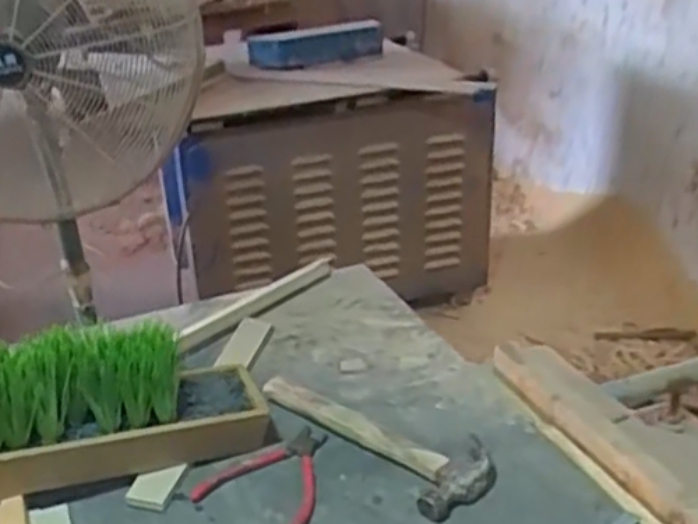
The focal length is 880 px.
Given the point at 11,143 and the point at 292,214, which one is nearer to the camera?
the point at 11,143

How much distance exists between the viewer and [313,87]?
97.95 inches

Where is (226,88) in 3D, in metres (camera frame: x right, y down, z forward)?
(-0.363, -0.511, 2.610)

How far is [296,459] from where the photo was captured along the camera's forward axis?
83.0cm

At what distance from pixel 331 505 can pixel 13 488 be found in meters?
0.29

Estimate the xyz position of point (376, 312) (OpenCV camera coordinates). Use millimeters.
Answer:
(33, 64, 1108)

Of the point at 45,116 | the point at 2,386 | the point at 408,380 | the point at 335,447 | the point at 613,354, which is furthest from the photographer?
the point at 613,354

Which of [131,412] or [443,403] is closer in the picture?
[131,412]

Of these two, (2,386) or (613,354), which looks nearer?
(2,386)

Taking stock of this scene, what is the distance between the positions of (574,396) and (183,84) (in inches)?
66.28

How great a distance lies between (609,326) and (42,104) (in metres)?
1.92

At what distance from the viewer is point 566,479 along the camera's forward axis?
82.1 centimetres

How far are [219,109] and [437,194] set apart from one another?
0.71 meters

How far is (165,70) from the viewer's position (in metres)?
2.38

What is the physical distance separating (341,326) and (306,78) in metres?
1.51

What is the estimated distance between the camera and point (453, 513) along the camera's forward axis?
2.506 ft

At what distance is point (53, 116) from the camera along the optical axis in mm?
1287

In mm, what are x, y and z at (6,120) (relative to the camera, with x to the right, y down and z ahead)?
(-527, -218, 1319)

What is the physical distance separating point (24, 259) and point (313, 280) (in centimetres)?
62.1

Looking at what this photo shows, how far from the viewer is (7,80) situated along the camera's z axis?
1191 millimetres

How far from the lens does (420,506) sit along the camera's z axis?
77.0 centimetres

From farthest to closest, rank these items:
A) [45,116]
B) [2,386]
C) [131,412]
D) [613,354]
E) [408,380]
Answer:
[613,354]
[45,116]
[408,380]
[131,412]
[2,386]

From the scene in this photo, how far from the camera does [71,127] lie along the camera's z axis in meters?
1.32
